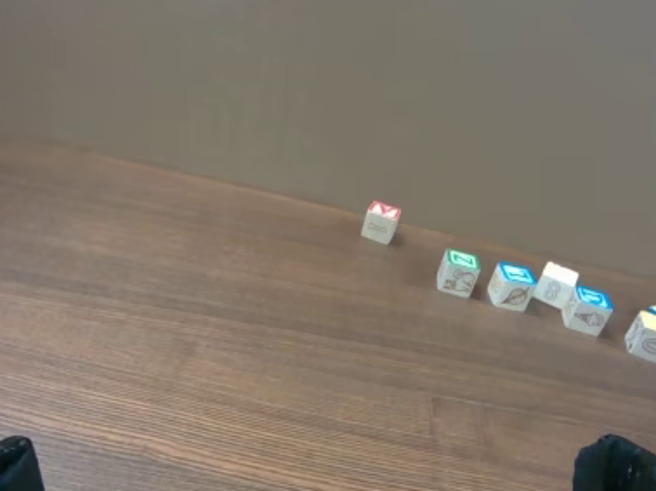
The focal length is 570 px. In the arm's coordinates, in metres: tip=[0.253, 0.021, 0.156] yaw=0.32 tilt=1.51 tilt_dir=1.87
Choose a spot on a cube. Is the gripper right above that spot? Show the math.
Cube: pixel (512, 283)
Spot straight below the gripper: below the picture
Error right in the picture ≈ 0.207 m
Error up in the picture ≈ 0.359 m
Picture right, in the arm's axes = (cos(yaw), sin(yaw)) = (cos(0.32), sin(0.32)) = (0.949, 0.315)
Picture up, in the arm's axes = (-sin(yaw), cos(yaw)) = (-0.315, 0.949)
Move = error right × picture right + error up × picture up = 0.207 × (0.949, 0.315) + 0.359 × (-0.315, 0.949) = (0.083, 0.406) m
Target = tip + move = (0.253, 0.021) + (0.083, 0.406) = (0.336, 0.427) m
Distance to move = √(0.083² + 0.406²) = 0.414 m
Lined up (within 0.02 m)? 0.414 ≥ 0.02, so no
